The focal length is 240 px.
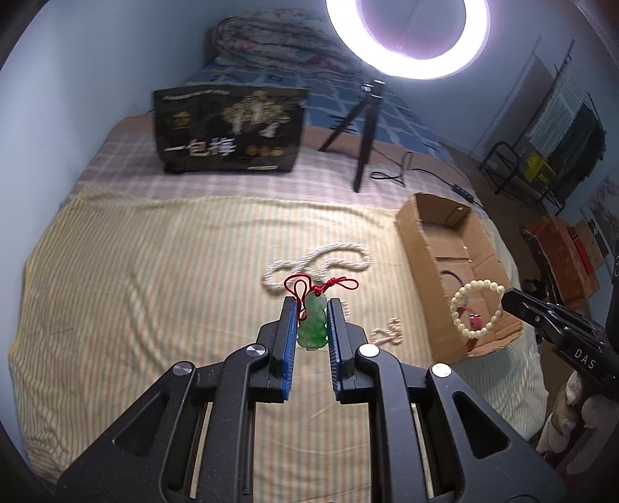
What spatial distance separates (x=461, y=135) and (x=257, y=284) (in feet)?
7.335

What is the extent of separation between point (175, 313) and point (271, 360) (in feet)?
0.672

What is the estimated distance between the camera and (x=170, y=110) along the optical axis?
262 mm

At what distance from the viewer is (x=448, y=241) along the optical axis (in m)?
0.393

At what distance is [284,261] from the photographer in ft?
0.966

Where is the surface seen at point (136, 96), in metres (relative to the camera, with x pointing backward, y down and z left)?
(-0.406, -0.384, 0.452)

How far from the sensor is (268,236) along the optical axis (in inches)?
12.34

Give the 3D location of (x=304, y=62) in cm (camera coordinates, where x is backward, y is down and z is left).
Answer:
(-84.6, -81.3, 2.5)

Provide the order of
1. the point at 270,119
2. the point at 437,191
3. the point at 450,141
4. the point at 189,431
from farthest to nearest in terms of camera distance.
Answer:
1. the point at 450,141
2. the point at 437,191
3. the point at 270,119
4. the point at 189,431

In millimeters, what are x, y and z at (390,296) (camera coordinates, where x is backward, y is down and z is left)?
(-303, 71, -109)

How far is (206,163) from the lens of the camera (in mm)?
345

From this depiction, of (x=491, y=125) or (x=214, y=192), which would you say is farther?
(x=491, y=125)

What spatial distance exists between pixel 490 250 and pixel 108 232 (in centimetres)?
61.5

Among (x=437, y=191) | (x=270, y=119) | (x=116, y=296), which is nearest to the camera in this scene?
(x=116, y=296)

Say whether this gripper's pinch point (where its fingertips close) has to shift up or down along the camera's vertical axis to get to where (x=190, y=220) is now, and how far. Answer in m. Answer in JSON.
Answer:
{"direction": "up", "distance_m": 0.067}

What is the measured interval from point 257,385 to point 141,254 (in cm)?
26.8

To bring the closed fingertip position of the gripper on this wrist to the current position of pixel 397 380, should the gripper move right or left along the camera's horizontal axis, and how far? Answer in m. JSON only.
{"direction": "right", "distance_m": 0.027}

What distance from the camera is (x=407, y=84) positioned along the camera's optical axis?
53.18 inches

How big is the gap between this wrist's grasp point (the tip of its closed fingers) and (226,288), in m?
0.161

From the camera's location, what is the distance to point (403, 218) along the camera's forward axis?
35.8 cm

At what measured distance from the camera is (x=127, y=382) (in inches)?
6.42

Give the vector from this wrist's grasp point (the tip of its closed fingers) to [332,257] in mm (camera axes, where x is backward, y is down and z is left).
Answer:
(-188, -17, -31)

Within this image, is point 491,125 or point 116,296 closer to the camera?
point 116,296

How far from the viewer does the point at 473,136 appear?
1.640m

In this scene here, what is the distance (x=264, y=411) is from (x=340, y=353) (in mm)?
184

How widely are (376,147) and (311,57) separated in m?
0.675

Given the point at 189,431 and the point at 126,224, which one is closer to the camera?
the point at 189,431
